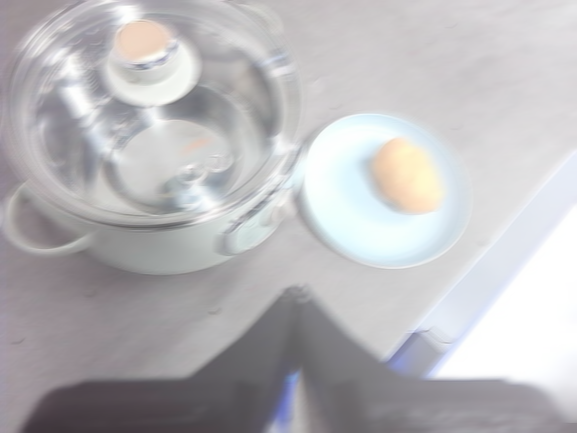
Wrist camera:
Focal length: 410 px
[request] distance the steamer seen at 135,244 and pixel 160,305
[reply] ~11.2 cm
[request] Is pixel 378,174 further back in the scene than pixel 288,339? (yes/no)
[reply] Yes
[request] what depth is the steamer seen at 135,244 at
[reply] ~33.1 cm
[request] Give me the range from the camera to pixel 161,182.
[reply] ~42.3 cm
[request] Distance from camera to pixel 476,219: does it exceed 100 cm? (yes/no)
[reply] No
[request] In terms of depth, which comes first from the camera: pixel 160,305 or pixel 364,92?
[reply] Pixel 160,305
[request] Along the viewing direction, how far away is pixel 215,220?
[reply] ~32.2 cm
